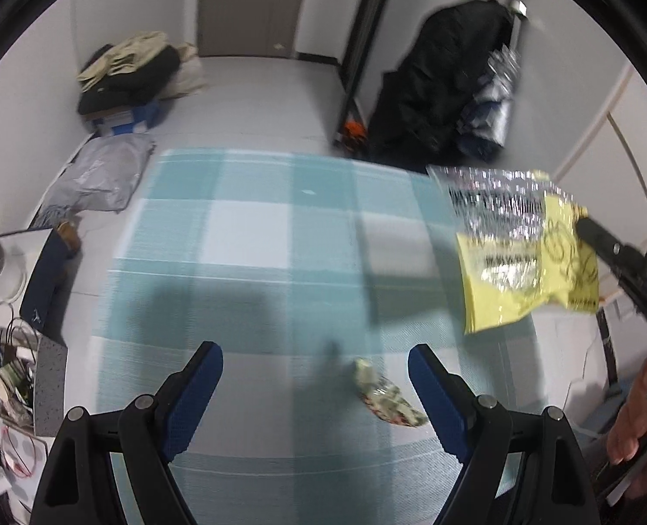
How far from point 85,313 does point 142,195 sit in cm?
55.0

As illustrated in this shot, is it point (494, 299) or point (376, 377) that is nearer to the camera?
point (494, 299)

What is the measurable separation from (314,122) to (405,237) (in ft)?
3.60

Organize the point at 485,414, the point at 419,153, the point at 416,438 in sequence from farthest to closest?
1. the point at 419,153
2. the point at 416,438
3. the point at 485,414

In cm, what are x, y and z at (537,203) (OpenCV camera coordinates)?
(14.2, -4.2, 13.3)

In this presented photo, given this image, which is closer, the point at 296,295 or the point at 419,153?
the point at 296,295

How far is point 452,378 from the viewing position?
80mm

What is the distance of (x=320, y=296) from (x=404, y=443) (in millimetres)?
131

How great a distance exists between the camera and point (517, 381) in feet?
0.65

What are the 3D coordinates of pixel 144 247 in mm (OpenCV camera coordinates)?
(-151, -15, 190)

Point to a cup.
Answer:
[10,284]

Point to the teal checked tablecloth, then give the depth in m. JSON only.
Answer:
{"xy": [249, 250], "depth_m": 0.213}

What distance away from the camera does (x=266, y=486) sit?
4.87 inches

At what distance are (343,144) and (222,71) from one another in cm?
122.6

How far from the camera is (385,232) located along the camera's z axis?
0.26 metres

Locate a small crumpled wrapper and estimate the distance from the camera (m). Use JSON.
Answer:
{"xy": [383, 400], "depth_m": 0.165}

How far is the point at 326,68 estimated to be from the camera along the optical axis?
1744 millimetres

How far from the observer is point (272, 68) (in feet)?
5.04

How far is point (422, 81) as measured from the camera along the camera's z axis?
34.2 cm

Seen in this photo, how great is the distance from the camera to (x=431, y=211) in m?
0.29
